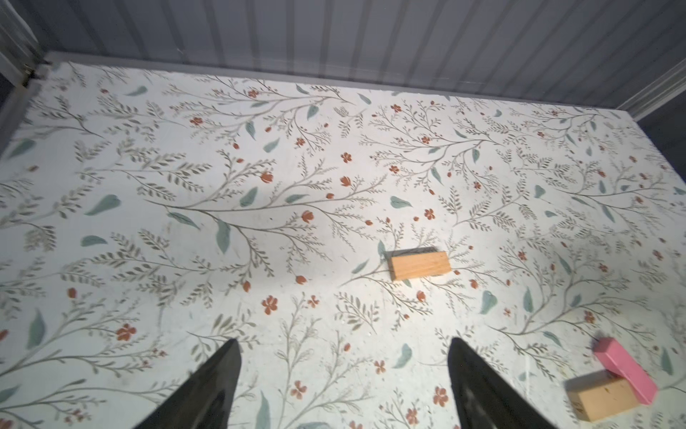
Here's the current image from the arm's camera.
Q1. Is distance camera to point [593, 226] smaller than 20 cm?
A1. Nope

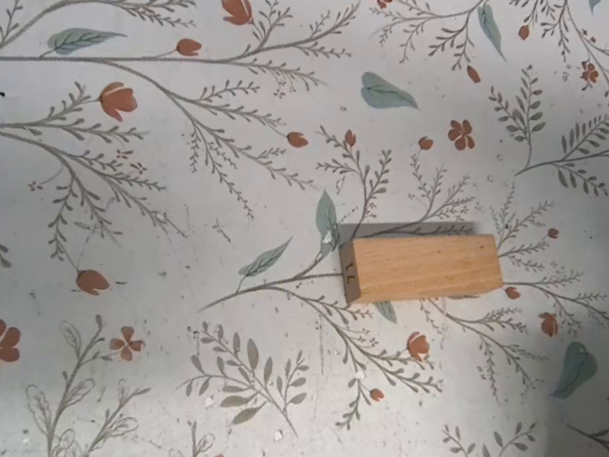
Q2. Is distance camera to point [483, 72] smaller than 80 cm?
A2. Yep

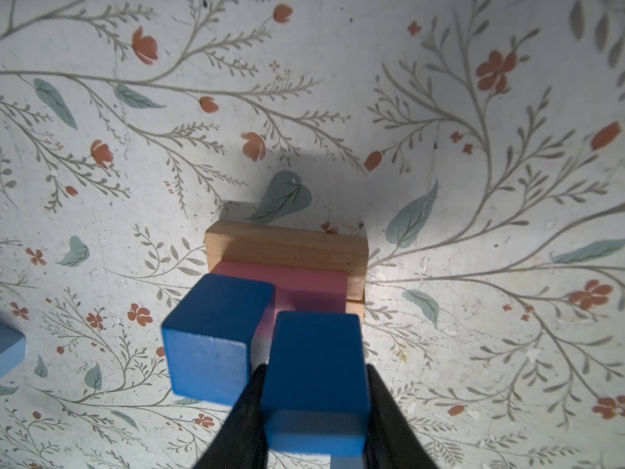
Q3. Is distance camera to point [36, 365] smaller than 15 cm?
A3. Nope

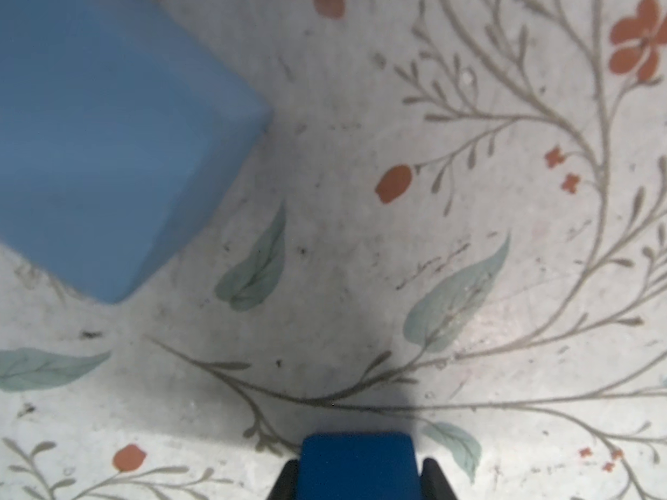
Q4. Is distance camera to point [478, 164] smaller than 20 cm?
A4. Yep

